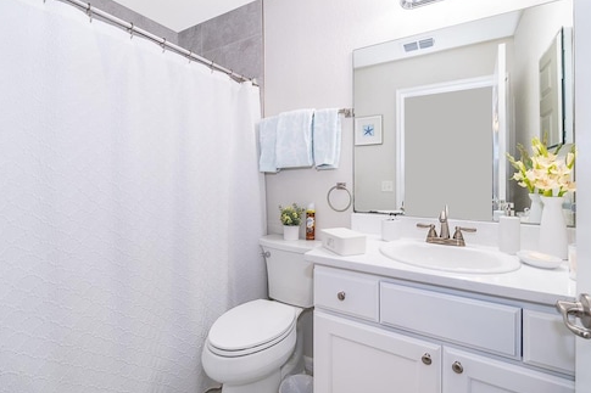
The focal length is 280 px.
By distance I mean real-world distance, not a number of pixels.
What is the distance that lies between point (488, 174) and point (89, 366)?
177 cm

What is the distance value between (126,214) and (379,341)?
110 cm

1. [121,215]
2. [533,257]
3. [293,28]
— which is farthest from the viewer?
[293,28]

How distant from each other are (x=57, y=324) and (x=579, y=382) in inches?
59.0

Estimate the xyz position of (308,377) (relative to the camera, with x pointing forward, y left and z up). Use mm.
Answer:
(1410, -65, -882)

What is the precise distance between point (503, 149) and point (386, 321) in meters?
0.86

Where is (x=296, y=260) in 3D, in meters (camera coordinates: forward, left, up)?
(1.52, -0.01, -0.34)

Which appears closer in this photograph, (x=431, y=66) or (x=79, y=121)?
(x=79, y=121)

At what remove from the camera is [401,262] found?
0.99 meters

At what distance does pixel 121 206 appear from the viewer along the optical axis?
1183 millimetres

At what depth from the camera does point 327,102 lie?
1597 mm

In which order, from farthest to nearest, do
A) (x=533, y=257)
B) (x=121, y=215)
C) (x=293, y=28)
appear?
(x=293, y=28) > (x=121, y=215) > (x=533, y=257)

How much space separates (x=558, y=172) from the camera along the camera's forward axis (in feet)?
3.12

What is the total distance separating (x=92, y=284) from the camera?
3.61 ft

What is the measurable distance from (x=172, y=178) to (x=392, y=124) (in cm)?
111

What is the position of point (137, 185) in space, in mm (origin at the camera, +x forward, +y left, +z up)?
(1230, 690, 51)

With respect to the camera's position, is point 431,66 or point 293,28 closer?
point 431,66

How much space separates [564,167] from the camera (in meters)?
0.95

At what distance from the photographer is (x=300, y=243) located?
158 centimetres

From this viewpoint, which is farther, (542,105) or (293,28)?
(293,28)

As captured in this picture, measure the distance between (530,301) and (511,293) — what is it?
1.8 inches

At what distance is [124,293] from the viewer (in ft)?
3.95

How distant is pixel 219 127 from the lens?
156 cm
